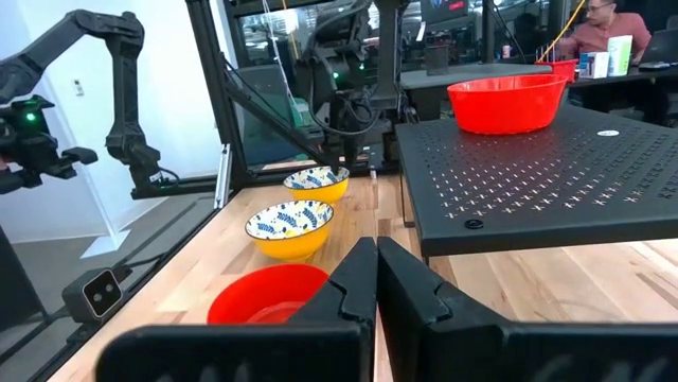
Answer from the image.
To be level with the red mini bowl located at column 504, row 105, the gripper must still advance 25.6 centimetres.
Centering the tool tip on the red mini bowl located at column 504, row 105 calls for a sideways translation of 14.8 centimetres to the right.
